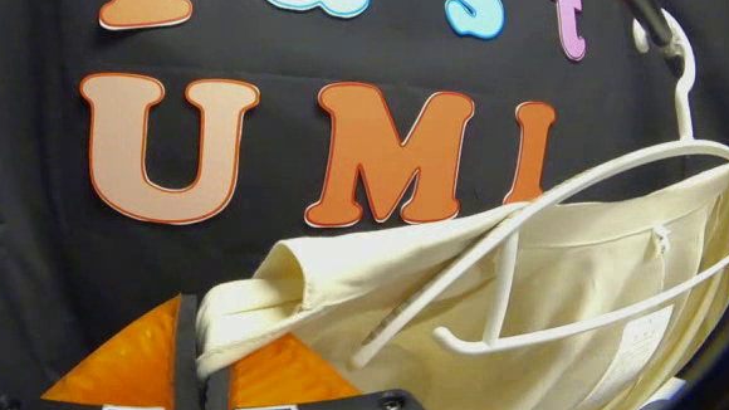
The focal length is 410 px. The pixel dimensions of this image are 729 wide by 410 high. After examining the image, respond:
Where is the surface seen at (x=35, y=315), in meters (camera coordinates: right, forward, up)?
(-0.674, 0.658, -0.340)

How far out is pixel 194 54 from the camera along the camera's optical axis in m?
0.617

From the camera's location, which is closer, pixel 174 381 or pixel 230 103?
pixel 174 381

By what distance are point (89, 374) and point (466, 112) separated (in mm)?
846

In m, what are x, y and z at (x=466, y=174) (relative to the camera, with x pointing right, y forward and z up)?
(0.228, 0.868, 0.063)

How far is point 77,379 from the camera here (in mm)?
74

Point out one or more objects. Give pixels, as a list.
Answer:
- white hanger [603,247]
- cream garment [566,311]

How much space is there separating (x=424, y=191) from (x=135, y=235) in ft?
1.921

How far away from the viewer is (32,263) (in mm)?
628

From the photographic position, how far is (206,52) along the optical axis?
62.4 cm

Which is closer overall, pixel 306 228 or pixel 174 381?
pixel 174 381

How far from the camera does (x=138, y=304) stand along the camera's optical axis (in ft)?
2.400

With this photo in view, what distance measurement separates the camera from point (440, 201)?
33.95 inches

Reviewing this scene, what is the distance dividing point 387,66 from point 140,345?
0.748m

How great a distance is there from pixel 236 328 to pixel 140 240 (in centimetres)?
68.7

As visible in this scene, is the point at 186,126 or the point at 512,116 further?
the point at 512,116

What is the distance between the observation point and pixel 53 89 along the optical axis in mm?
551

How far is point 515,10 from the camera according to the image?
827mm
